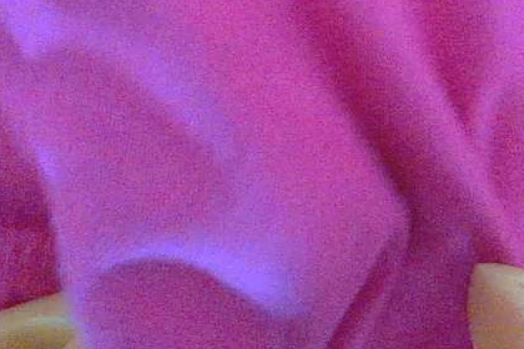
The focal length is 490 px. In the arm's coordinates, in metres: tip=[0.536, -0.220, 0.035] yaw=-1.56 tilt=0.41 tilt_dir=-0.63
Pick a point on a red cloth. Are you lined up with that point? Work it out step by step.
Red cloth: pixel (308, 60)
Spot straight below the gripper: (318, 285)
Gap right in the picture ~ -0.002 m
Gap up in the picture ~ 0.044 m
Picture right, in the arm's axes = (cos(yaw), sin(yaw)) = (cos(-1.56), sin(-1.56)) = (0.011, -1.000)
Picture up, in the arm's axes = (-sin(yaw), cos(yaw)) = (1.000, 0.011)
Move = gap right * picture right + gap up * picture up = -0.002 * (0.011, -1.000) + 0.044 * (1.000, 0.011) = (0.044, 0.002) m
Goal = tip + move = (0.536, -0.220) + (0.044, 0.002) = (0.580, -0.218) m
Length of the move = sqrt(0.044**2 + 0.002**2) = 0.044 m
Lined up (within 0.02 m)? 0.044 >= 0.02, so no
